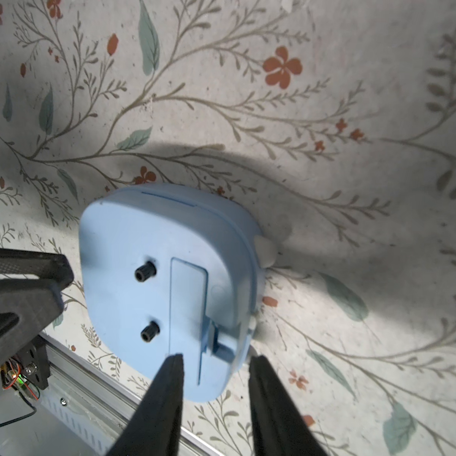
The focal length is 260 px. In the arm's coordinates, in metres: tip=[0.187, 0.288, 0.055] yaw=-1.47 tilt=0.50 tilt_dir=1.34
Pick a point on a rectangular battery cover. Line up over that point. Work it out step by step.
Rectangular battery cover: at (186, 292)
Where the gripper would land: (233, 346)
Error right in the picture ~ -0.020 m
Error up in the picture ~ 0.020 m
Picture right, in the arm's axes = (cos(yaw), sin(yaw)) = (cos(-1.47), sin(-1.47)) = (0.101, -0.995)
Picture up, in the arm's axes = (-sin(yaw), cos(yaw)) = (0.995, 0.101)
Move = error right * picture right + error up * picture up = -0.020 * (0.101, -0.995) + 0.020 * (0.995, 0.101) = (0.018, 0.022) m
Target = tip + move = (0.187, 0.288) + (0.018, 0.022) = (0.205, 0.310) m
Distance to move = sqrt(0.018**2 + 0.022**2) = 0.028 m
Lined up before moving (within 0.02 m)? 0.028 >= 0.02, so no
